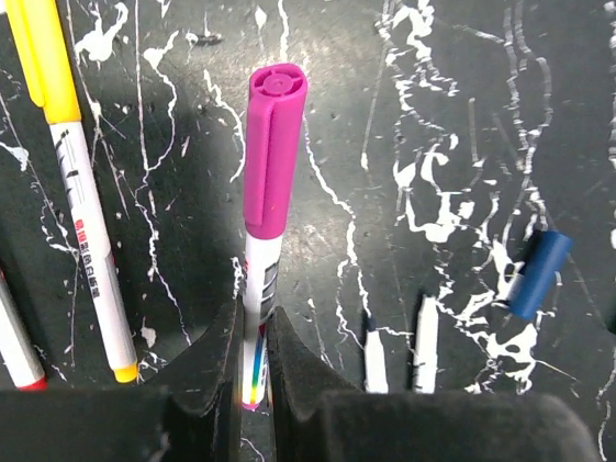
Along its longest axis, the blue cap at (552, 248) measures 4 cm.
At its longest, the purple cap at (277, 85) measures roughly 4 cm.
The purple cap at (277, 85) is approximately 1 cm in width.
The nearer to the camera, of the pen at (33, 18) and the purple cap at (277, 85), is the purple cap.
